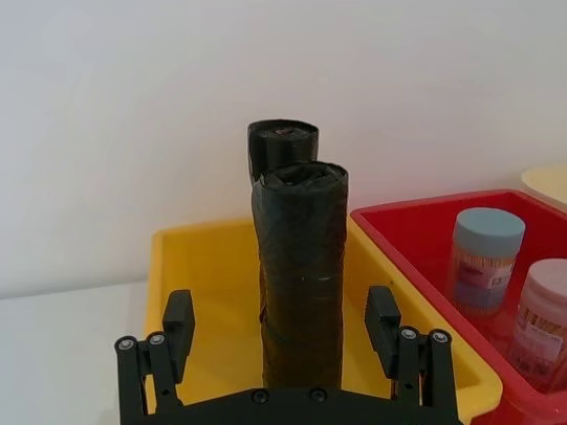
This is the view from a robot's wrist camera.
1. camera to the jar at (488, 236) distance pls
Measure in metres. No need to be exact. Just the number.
0.30
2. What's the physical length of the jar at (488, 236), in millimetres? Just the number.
88
